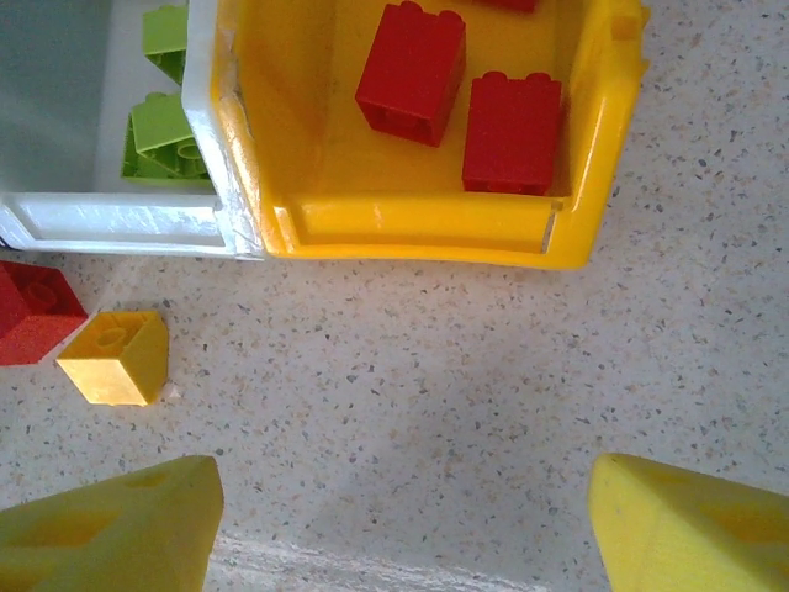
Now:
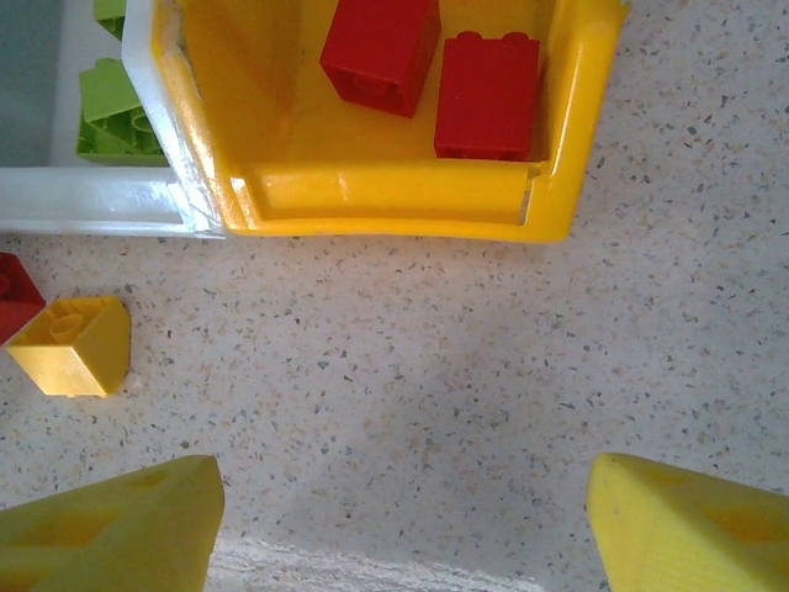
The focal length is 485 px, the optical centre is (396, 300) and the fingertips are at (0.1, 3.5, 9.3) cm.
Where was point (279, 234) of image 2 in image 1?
[314, 257]
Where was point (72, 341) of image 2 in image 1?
[118, 353]
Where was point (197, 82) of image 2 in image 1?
[249, 123]
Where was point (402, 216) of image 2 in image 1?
[432, 244]
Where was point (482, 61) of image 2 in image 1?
[507, 99]
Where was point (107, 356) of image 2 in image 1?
[147, 367]
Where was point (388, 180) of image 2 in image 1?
[420, 211]
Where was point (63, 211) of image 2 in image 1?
[111, 233]
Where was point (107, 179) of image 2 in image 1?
[155, 205]
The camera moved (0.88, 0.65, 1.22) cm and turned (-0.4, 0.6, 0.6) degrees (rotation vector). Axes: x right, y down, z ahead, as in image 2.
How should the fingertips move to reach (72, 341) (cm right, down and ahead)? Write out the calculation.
Match in image 1: (118, 353)
Lens distortion: small
Without the rotation = (118, 353) rotated by (0.4, -0.6, -0.6) degrees = (112, 353)
Shift in x = 112 - 72 = 40 px
Pixels from centre = 112 - 396 = -284 px
Depth = (focal length * move right - pixels from centre * move ahead) / shift = (485 * 0.88 - (-284) * 1.22) / 40 = (426.8 - (-346.48)) / 40 = 773.28 / 40 = 19.3 cm
Right of the camera ≈ -13.1 cm
Down from the camera ≈ 1.6 cm
From the fingertips = (right, down, depth) - fingertips = (-13.1, 1.6, 19.3) - (0.1, 3.5, 9.3) = (-13.2, -1.9, 10.0) cm
If I closed now, would that point be between the fingertips? no
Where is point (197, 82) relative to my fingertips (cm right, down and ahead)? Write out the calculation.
Match in image 1: (249, 123)
Lens distortion: small
Without the rotation = (249, 123) rotated by (0.4, -0.6, -0.6) degrees = (241, 120)
Shift in x = 241 - 197 = 44 px
Pixels from centre = 241 - 396 = -155 px
Depth = (focal length * move right - pixels from centre * move ahead) / shift = (485 * 0.88 - (-155) * 1.22) / 44 = (426.8 - (-189.1)) / 44 = 615.9 / 44 = 14.0 cm
Right of the camera = (x - centre x) * depth / focal length = (197 - 396) * 14.0 / 485 = -5.7 cm
Down from the camera = (y - centre y) * depth / focal length = (82 - 300) * 14.0 / 485 = -6.3 cm
From the fingertips = (right, down, depth) - fingertips = (-5.7, -6.3, 14.0) - (0.1, 3.5, 9.3) = (-5.8, -9.8, 4.7) cm
If I closed now, would that point be between the fingertips? no
